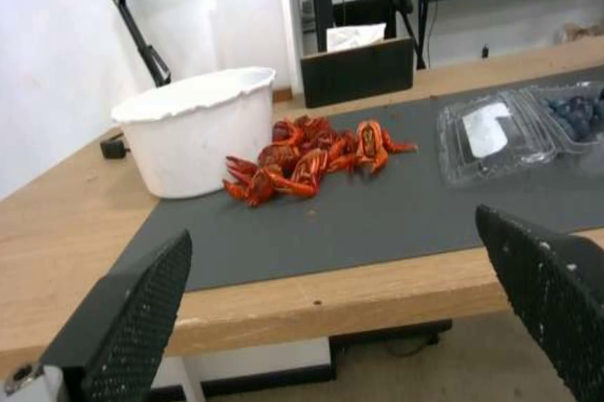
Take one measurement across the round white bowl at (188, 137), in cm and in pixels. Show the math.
True span: about 18.5 cm
Endpoints: (132, 154), (272, 113)
Apparent span = sqrt((272 - 132)^2 + (154 - 113)^2) = 146 px
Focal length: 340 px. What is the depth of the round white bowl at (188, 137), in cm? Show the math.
Depth = focal length * true span / apparent span = 340 * 18.5 / 146 = 43.1 cm
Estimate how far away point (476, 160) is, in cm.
35.8
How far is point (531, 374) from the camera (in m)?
1.065
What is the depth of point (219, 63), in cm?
83.6
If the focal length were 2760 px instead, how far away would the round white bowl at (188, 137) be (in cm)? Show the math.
Depth = focal length * true span / apparent span = 2760 * 18.5 / 146 = 349.7 cm
